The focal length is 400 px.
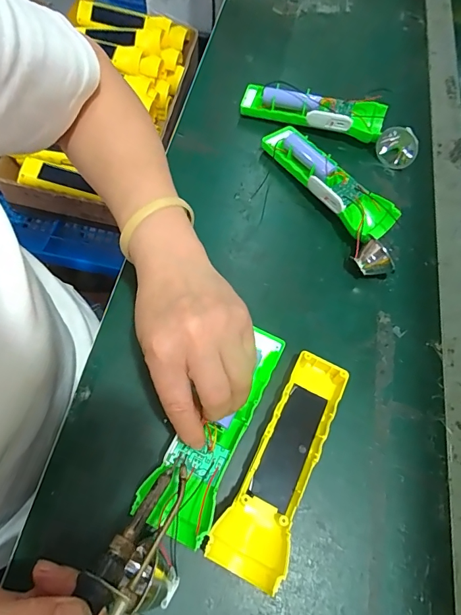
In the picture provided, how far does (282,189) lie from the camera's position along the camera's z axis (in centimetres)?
42.6

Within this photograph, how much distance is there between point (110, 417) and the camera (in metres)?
0.309

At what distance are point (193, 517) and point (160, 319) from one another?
148 mm

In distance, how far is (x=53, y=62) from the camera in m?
0.248

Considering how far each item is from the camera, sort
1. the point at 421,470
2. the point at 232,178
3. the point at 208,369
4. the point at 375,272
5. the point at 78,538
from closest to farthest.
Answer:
the point at 208,369 < the point at 78,538 < the point at 421,470 < the point at 375,272 < the point at 232,178

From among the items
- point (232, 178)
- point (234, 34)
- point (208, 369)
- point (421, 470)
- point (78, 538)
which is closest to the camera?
point (208, 369)

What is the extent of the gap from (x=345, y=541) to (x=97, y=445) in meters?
0.193

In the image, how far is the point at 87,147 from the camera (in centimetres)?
30.2

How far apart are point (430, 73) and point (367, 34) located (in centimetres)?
11.0

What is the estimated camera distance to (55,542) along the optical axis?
0.877ft

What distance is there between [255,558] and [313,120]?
1.404ft

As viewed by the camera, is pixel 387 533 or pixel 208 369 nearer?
pixel 208 369

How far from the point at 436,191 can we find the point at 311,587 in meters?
0.403

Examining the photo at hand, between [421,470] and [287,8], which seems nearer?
[421,470]

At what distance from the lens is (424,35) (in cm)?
56.5

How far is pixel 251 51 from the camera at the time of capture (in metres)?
0.527

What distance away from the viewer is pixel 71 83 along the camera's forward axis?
0.876 ft

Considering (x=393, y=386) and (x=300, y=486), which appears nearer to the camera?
(x=300, y=486)

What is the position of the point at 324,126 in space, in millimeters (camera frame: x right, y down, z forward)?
(106, -205, 449)

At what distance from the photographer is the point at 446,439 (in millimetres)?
320

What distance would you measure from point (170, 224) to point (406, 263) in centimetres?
24.6

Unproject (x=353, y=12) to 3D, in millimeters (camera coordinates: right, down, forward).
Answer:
(182, -437, 585)

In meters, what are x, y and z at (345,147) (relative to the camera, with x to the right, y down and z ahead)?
(0.134, -0.186, 0.462)
